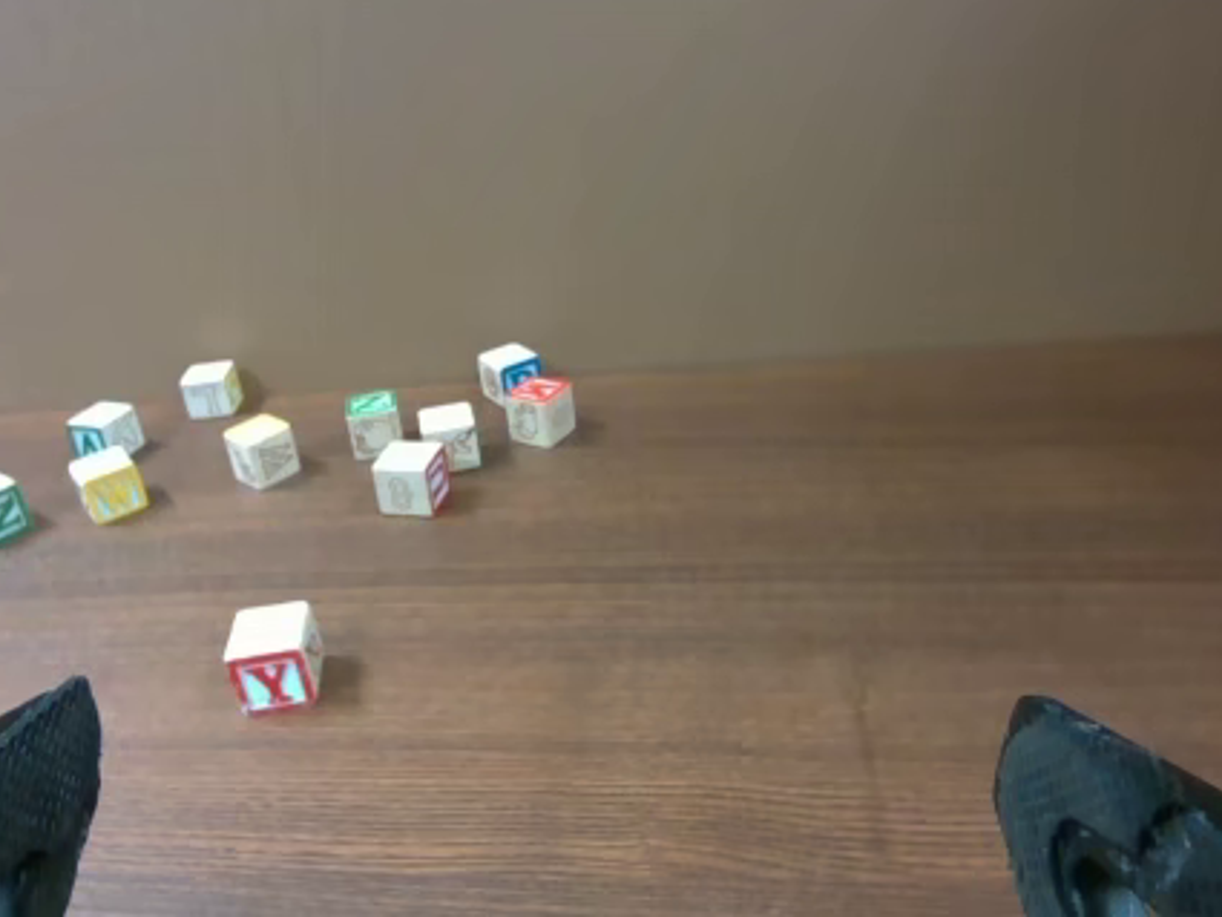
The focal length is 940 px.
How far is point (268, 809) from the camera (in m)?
0.330
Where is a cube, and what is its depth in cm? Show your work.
Position in the image: (274, 645)
Edges: (265, 607), (283, 709)
Span in the image = √((283 − 265)² + (709 − 607)²) = 104 px
True span ≈ 4.1 cm
Distance = focal length × true span / span in the image = 940 × 4.1 / 104 = 37.1 cm
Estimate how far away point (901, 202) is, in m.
0.575
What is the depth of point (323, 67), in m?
0.567
